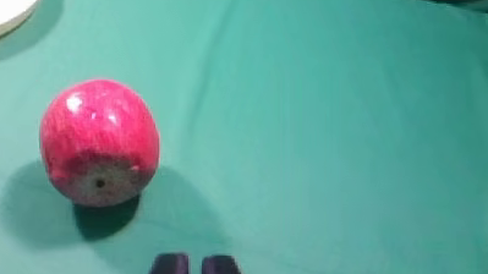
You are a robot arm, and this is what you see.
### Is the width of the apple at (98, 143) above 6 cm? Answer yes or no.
Yes.

